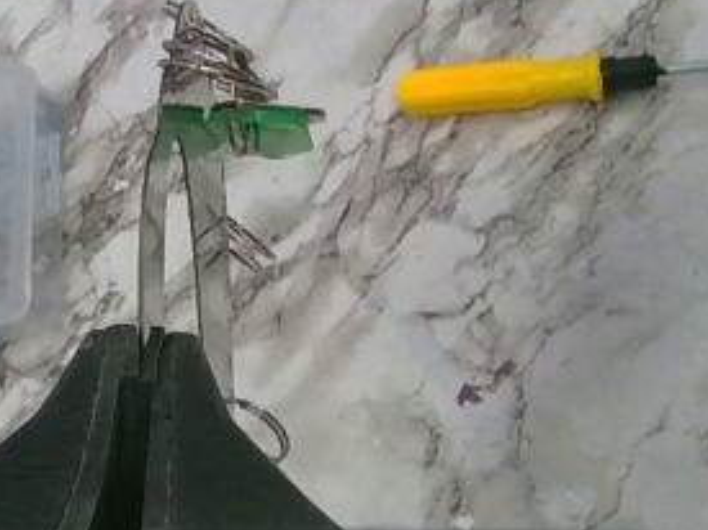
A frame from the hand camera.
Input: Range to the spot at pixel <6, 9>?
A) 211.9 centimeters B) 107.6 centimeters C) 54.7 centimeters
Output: C) 54.7 centimeters
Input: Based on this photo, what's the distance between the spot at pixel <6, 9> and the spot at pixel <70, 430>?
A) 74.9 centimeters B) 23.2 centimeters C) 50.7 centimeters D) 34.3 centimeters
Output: C) 50.7 centimeters
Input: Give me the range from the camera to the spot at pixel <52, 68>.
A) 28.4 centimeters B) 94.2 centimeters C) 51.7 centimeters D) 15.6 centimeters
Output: C) 51.7 centimeters
